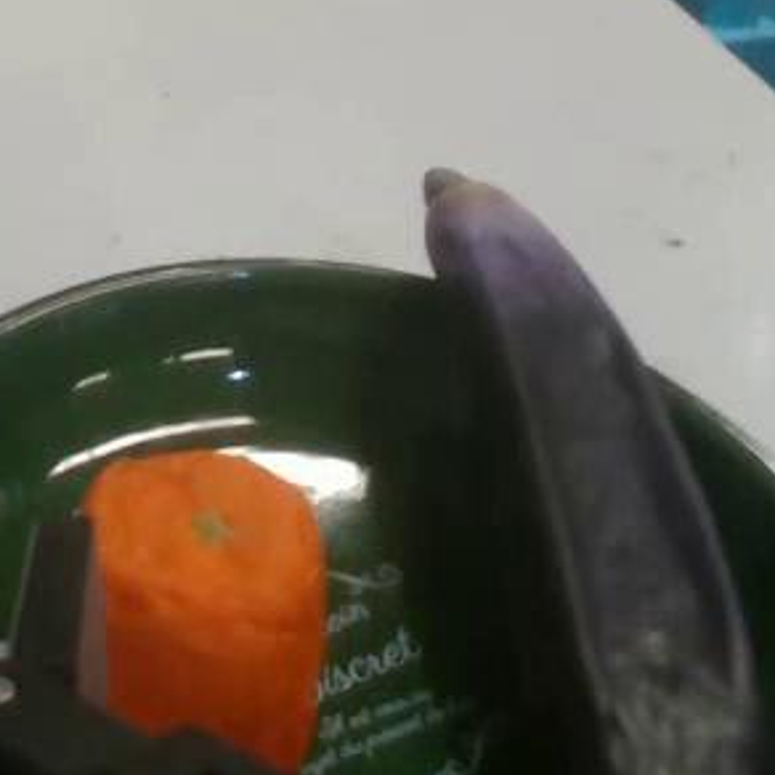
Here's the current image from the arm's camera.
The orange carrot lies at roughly 303 millimetres from the camera.
